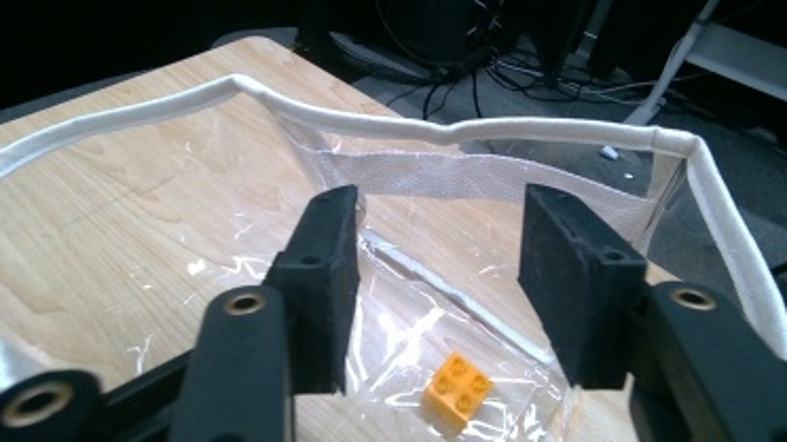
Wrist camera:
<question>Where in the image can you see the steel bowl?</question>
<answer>There isn't a steel bowl in this view.</answer>
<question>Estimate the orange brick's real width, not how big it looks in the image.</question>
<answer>Roughly 0.031 m.</answer>
